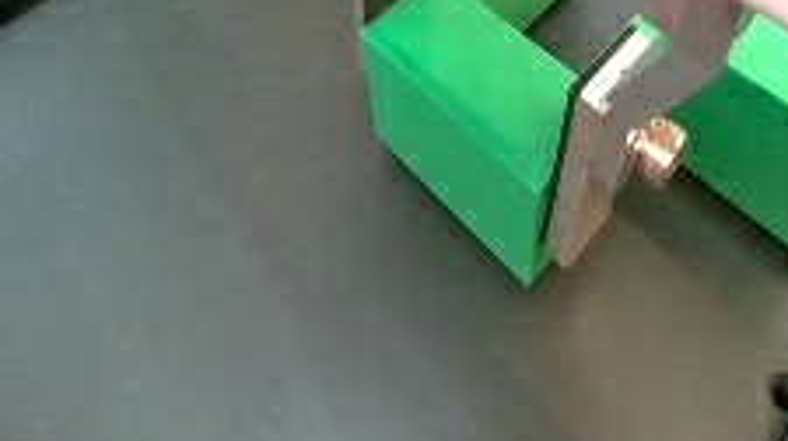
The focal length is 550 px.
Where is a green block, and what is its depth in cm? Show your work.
Position in the image: (471, 106)
Edge pixels: (366, 32), (553, 61)
Span in the image = √((553 - 366)² + (61 - 32)²) = 189 px
Real span ≈ 5.3 cm
Distance = focal length · real span / span in the image = 550 · 5.3 / 189 = 15.4 cm
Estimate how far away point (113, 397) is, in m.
0.138
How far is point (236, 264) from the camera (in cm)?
15.5
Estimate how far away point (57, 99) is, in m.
0.192
